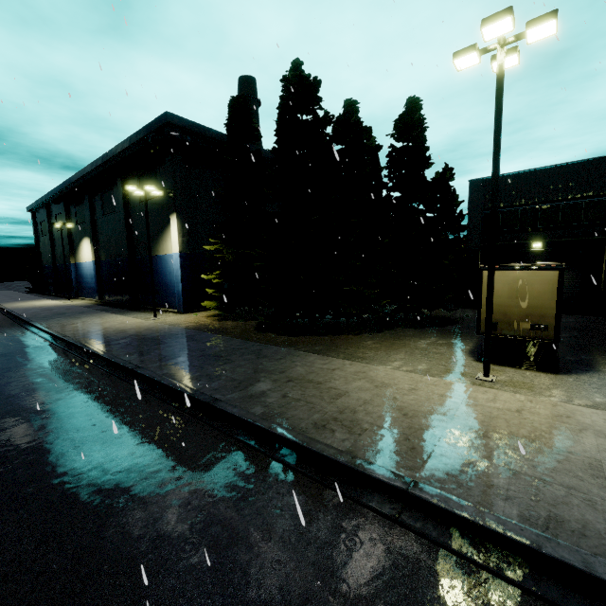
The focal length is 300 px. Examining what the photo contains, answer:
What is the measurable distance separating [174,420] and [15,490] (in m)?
2.81

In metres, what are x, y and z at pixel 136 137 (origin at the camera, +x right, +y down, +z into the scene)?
(-14.62, -14.54, 26.66)

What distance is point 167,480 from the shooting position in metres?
5.59

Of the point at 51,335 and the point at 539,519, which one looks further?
the point at 51,335

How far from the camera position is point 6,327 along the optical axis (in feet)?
73.6

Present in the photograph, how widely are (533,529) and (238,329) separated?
16.6 metres

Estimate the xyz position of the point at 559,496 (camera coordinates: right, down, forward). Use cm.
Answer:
(390, 295, 462)

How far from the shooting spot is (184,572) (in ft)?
12.7

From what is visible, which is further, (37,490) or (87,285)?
(87,285)

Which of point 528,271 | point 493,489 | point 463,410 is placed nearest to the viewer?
point 493,489

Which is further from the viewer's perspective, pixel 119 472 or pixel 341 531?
pixel 119 472

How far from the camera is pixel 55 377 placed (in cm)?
1134

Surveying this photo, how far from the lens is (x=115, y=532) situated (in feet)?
14.8

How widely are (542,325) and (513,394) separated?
3.33m

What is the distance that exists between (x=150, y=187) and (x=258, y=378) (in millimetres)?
18785

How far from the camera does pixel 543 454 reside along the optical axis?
5617 millimetres

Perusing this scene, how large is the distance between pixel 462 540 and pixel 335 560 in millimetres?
1769

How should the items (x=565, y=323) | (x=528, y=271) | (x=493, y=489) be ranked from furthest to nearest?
(x=565, y=323) > (x=528, y=271) > (x=493, y=489)

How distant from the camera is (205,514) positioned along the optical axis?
479 cm

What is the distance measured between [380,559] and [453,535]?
1111 mm

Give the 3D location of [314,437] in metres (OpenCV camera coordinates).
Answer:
(0.25, 2.84, 6.38)

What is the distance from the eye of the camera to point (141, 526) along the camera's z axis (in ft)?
15.1

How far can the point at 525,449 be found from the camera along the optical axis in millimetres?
5805
